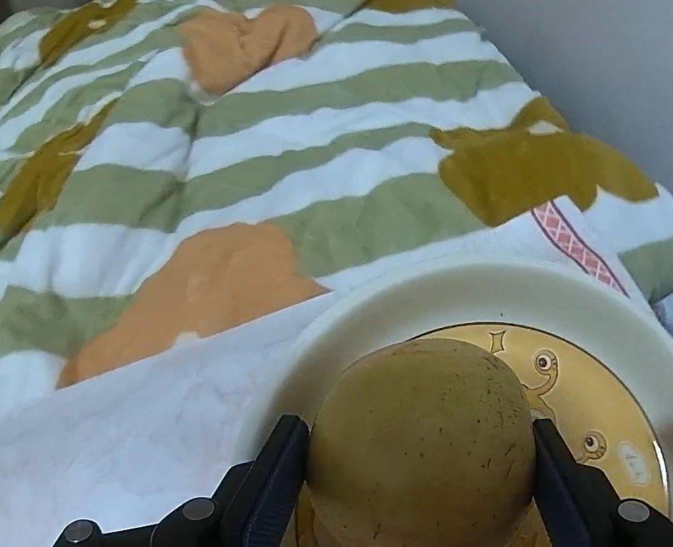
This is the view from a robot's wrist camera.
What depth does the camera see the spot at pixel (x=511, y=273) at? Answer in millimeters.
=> Its depth is about 165 mm.
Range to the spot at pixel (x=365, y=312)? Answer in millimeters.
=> Depth: 158 mm.
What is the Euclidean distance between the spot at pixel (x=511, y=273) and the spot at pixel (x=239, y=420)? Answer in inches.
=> Looks like 4.9 in.
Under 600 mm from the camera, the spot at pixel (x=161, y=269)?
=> Yes.
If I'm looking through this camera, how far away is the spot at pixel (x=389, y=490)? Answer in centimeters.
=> Roughly 8.2 cm from the viewpoint.
